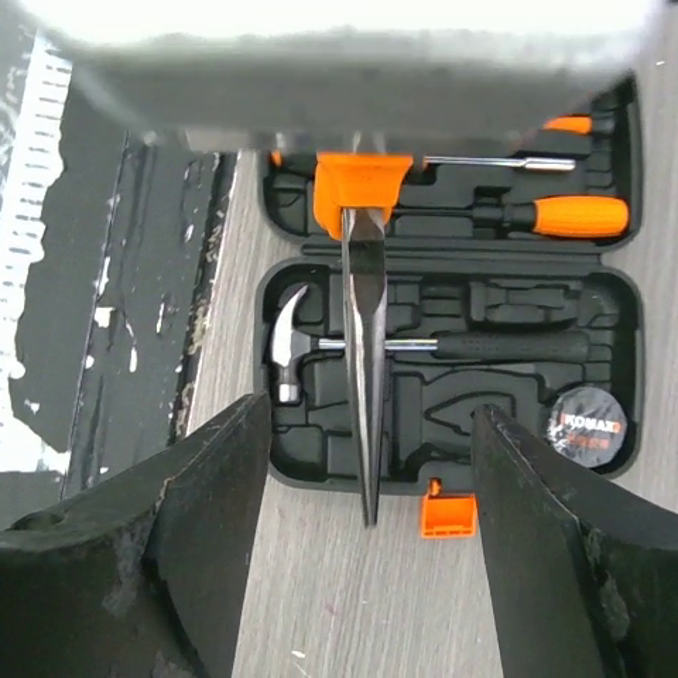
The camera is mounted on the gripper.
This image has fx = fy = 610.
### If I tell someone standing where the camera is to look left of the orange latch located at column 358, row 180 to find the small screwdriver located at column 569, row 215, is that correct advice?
no

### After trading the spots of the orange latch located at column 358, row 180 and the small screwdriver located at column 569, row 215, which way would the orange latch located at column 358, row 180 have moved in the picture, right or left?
right

